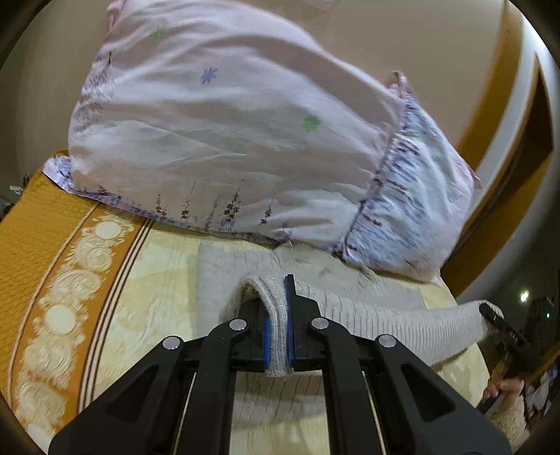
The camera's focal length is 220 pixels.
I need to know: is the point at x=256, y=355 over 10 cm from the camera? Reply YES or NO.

NO

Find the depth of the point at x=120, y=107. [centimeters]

roughly 17.8 cm

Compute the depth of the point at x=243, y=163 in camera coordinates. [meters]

roughly 0.242 m

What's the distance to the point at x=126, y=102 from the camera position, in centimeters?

roughly 17.5 cm

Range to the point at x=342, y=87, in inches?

roughly 8.5 in

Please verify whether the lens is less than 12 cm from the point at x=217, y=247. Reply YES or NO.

NO

